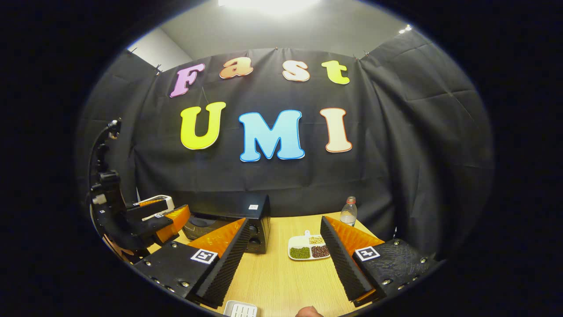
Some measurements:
Comparing the plastic bottle at (348, 211) with pixel (225, 183), the nearer to the camera is the plastic bottle at (348, 211).
Between pixel (270, 259) and pixel (206, 154), the lens is nearest to pixel (270, 259).
The estimated depth of the oven at (253, 218) from the camera is 363 mm.
Out of pixel (371, 96) and pixel (198, 208), closest to the camera is pixel (198, 208).
The distance between the lens and pixel (323, 164) is 717 mm.
